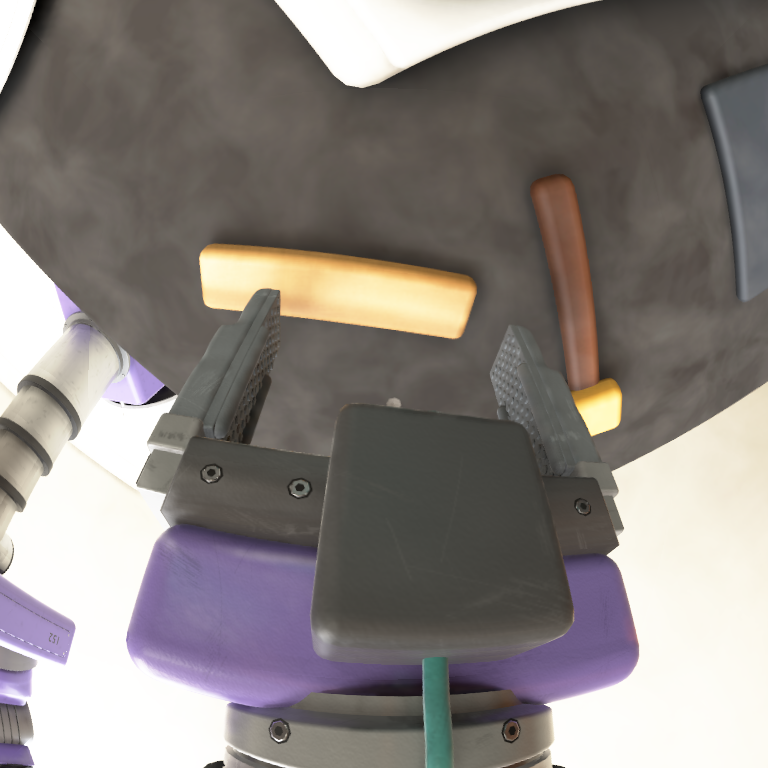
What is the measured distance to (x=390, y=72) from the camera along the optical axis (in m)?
0.100

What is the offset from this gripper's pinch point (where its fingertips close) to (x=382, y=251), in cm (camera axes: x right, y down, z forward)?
(-0.4, -3.9, 0.7)

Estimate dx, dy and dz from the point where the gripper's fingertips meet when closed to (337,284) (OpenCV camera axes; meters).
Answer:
(-0.024, -0.022, 0.004)

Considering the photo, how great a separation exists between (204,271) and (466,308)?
0.122 m

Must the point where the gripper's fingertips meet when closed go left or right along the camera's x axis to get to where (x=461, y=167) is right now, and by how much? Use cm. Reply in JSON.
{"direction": "right", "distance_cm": 2.9}

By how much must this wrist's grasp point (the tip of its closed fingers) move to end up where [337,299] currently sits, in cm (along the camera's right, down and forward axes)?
(-2.5, -1.7, 0.9)

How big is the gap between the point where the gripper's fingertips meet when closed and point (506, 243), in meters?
0.068

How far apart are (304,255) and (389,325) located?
51mm

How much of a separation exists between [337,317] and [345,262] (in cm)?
2.7

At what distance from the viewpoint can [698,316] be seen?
0.580 feet

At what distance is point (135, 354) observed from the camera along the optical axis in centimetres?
20.3

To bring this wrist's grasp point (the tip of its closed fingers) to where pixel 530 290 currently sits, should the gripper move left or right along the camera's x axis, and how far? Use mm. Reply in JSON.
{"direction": "right", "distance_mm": 70}

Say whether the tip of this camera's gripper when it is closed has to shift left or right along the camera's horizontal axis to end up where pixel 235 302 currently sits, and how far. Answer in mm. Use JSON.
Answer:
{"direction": "left", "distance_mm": 74}

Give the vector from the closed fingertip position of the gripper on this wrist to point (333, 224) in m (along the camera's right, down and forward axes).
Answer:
(-0.026, -0.049, -0.001)

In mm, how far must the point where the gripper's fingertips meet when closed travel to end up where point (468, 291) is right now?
40

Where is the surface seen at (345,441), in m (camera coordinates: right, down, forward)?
(-0.005, 0.008, 0.051)

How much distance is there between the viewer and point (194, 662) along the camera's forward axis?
40mm

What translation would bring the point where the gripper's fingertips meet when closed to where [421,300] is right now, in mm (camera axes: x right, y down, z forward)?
(13, -16, 9)

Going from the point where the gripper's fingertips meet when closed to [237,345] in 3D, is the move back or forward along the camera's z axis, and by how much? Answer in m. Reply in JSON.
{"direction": "back", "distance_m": 0.045}

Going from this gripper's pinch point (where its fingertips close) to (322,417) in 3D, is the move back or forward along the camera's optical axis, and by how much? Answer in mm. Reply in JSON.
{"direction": "forward", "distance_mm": 79}
